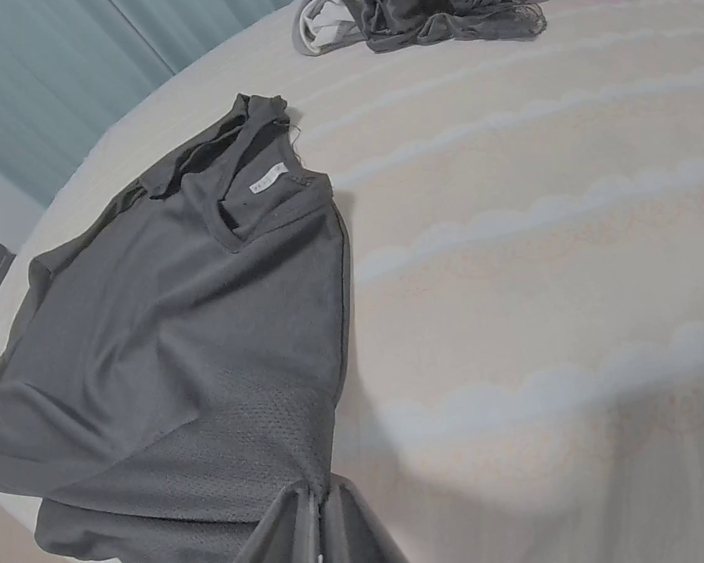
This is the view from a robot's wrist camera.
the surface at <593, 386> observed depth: 94 mm
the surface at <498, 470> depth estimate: 92 mm
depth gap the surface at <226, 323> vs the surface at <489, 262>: 25 mm
